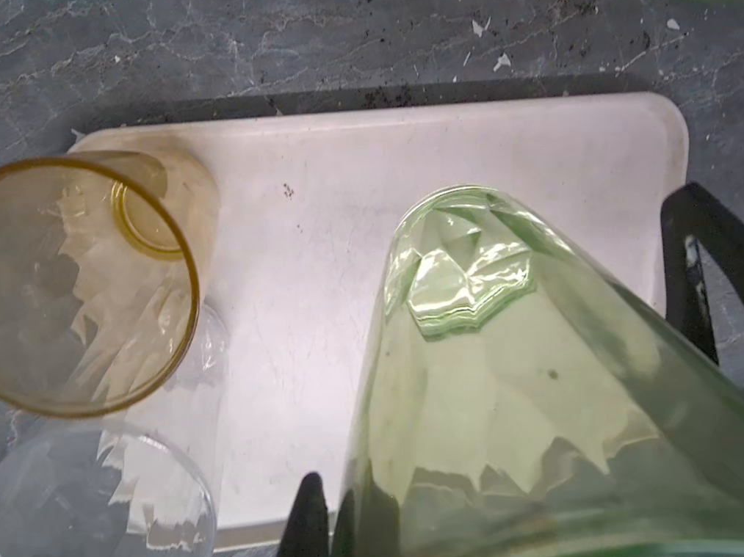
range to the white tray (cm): 30.4
